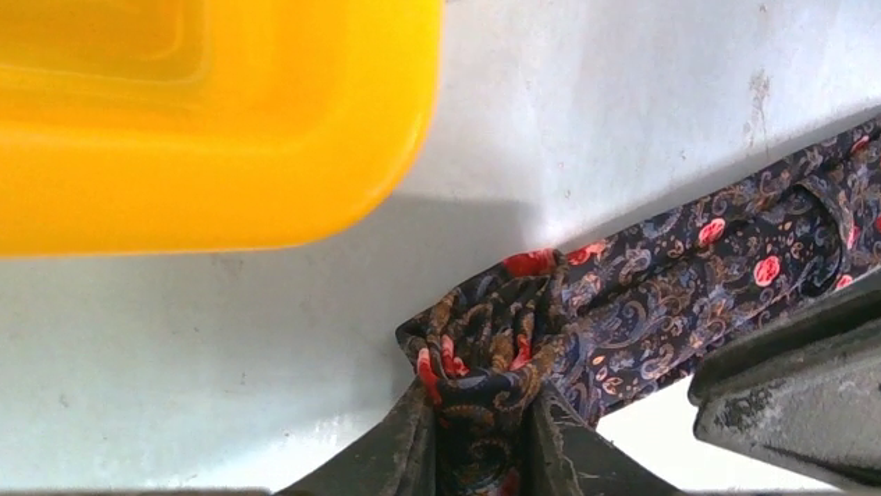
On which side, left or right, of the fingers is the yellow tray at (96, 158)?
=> To grasp the yellow tray, the jaws have to slide left.
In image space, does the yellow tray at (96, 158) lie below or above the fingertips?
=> In the photo, the yellow tray at (96, 158) is above the fingertips.
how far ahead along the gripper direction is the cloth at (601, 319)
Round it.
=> Looking down the gripper's axis, the fingertips are behind the cloth by 3 cm.
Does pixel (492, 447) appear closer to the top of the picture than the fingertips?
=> No.
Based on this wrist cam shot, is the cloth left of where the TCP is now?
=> No
